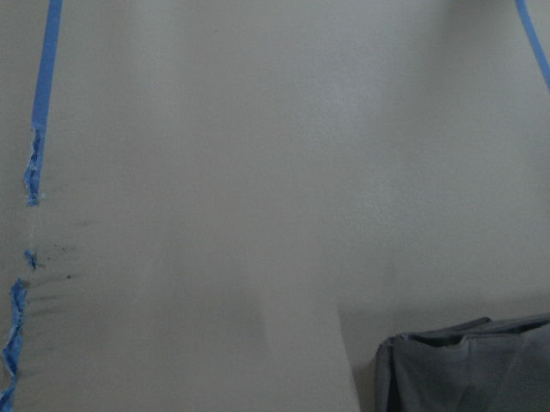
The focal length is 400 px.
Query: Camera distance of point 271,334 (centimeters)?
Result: 23.7
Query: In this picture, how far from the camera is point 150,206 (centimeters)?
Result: 25.7
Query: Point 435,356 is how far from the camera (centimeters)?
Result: 24.2
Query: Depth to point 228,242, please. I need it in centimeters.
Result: 25.4
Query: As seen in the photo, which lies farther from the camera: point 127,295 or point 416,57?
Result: point 416,57
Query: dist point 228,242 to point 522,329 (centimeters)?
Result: 19.7
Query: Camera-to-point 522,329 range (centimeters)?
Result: 25.6
